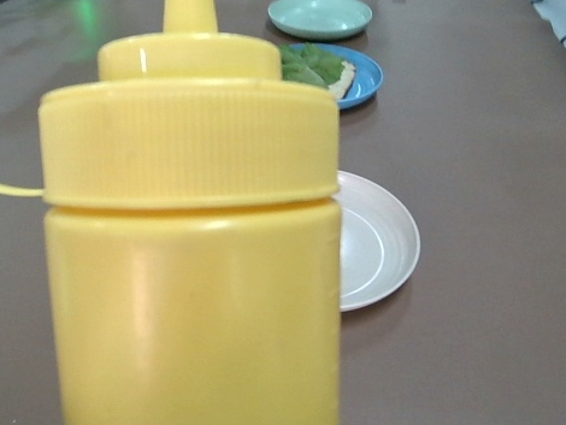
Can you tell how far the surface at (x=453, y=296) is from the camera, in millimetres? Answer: About 428 millimetres.
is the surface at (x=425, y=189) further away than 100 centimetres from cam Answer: no
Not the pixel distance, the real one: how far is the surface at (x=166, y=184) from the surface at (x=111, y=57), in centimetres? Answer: ~2.8 centimetres
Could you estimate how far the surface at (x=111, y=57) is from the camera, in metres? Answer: It's 0.082 metres away.
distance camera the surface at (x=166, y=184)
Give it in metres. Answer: The surface at (x=166, y=184) sits about 0.072 metres away.
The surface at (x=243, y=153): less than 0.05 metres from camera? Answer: no
